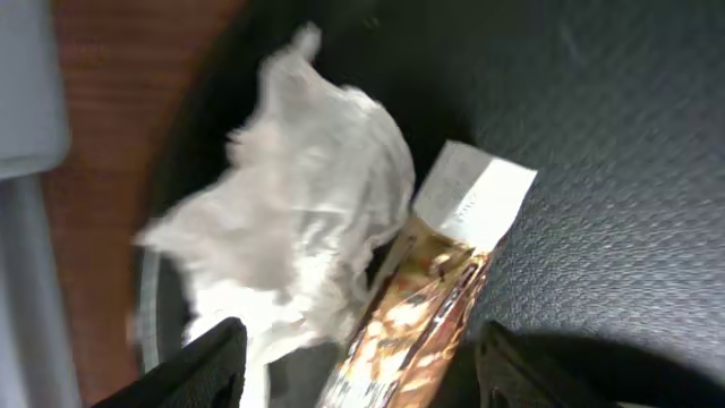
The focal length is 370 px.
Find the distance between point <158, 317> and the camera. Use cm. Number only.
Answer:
14.8
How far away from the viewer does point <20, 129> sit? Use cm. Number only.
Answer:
13.6
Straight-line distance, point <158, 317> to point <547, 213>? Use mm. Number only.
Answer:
153
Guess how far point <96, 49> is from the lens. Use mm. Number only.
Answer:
141
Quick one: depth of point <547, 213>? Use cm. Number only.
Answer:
12.1
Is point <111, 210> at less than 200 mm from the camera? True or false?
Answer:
true
